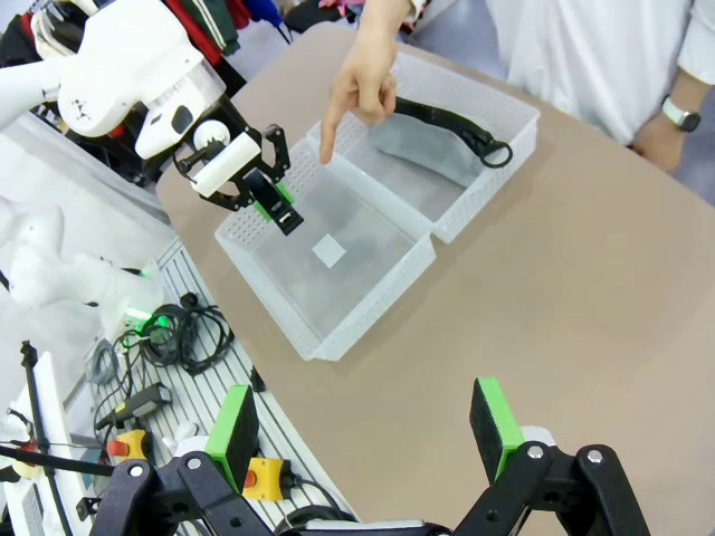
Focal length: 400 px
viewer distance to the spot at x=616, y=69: 45 cm
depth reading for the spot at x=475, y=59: 186 cm
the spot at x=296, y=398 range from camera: 53 cm
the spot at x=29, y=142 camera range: 129 cm
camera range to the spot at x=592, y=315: 41 cm
